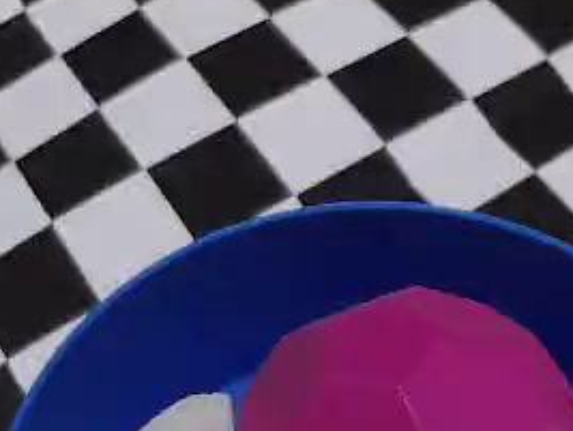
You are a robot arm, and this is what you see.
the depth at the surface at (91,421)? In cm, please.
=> The depth is 16.3 cm.
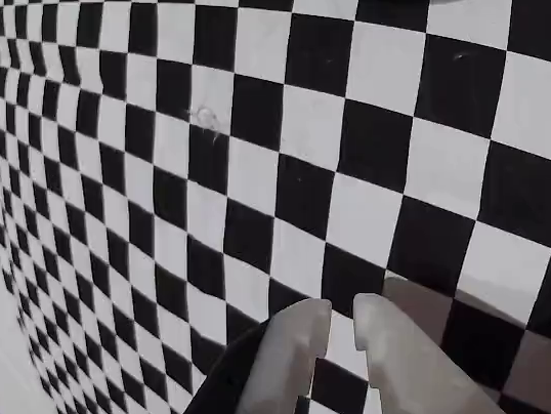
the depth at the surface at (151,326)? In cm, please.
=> The depth is 23.8 cm.
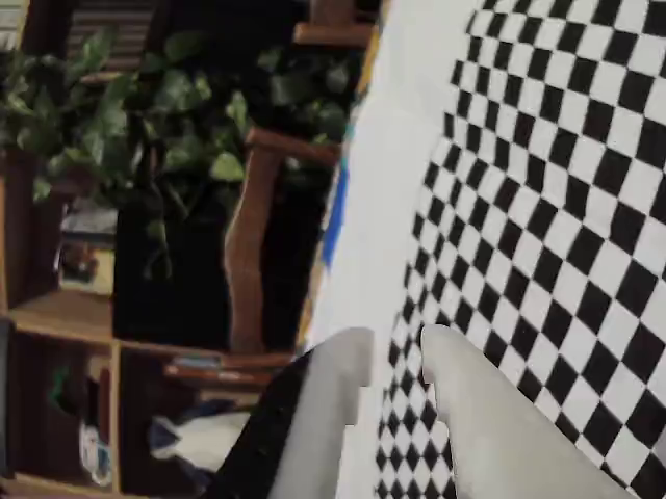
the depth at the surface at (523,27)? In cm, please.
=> The depth is 31.0 cm.
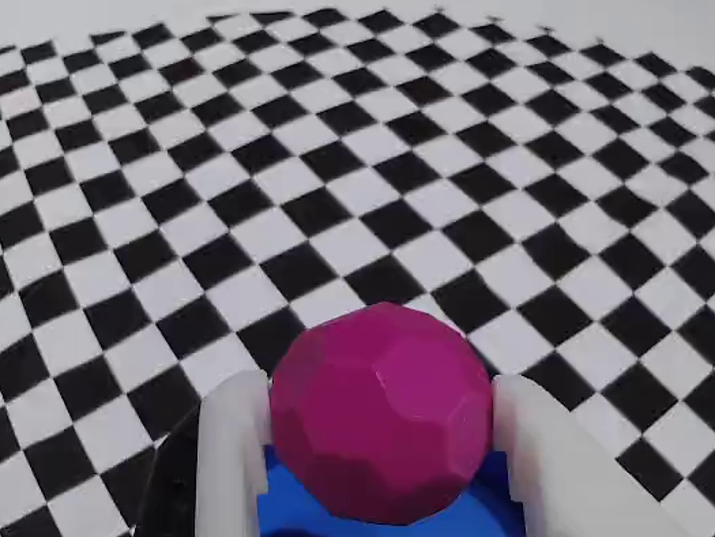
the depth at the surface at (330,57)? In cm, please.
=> The depth is 33.2 cm.
